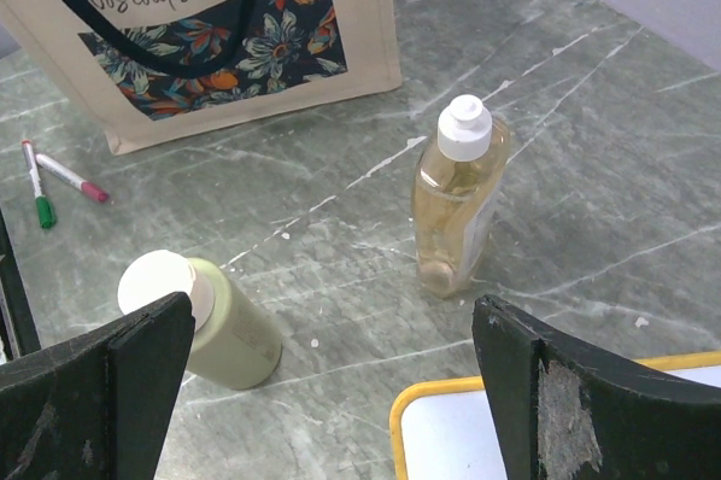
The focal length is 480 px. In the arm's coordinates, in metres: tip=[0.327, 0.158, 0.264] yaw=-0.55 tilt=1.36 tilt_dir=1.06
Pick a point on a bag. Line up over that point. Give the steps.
Bag: pixel (227, 42)
Spot straight below the gripper: (396, 412)
Error right in the picture: about -0.128 m
Error up in the picture: about 0.289 m
Picture right, in the arm's axes = (cos(yaw), sin(yaw)) = (cos(-0.55), sin(-0.55)) = (0.853, -0.523)
Picture up, in the arm's axes = (-sin(yaw), cos(yaw)) = (0.523, 0.853)
Move = error right * picture right + error up * picture up = -0.128 * (0.853, -0.523) + 0.289 * (0.523, 0.853) = (0.042, 0.313) m
New position = tip + move = (0.327, 0.158) + (0.042, 0.313) = (0.369, 0.471) m
Distance to move = sqrt(0.042^2 + 0.313^2) = 0.316 m
Lined up to begin with (within 0.02 m)? 0.316 >= 0.02, so no
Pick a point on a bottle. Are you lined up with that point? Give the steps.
Bottle: pixel (457, 181)
Spot straight below the gripper: (396, 412)
Error right in the picture: about 0.050 m
Error up in the picture: about 0.109 m
Picture right, in the arm's axes = (cos(yaw), sin(yaw)) = (cos(-0.55), sin(-0.55)) = (0.853, -0.523)
Picture up, in the arm's axes = (-sin(yaw), cos(yaw)) = (0.523, 0.853)
Move = error right * picture right + error up * picture up = 0.050 * (0.853, -0.523) + 0.109 * (0.523, 0.853) = (0.100, 0.067) m
New position = tip + move = (0.327, 0.158) + (0.100, 0.067) = (0.427, 0.225) m
Distance to move = sqrt(0.100^2 + 0.067^2) = 0.120 m
Lined up (within 0.02 m)? 0.120 >= 0.02, so no
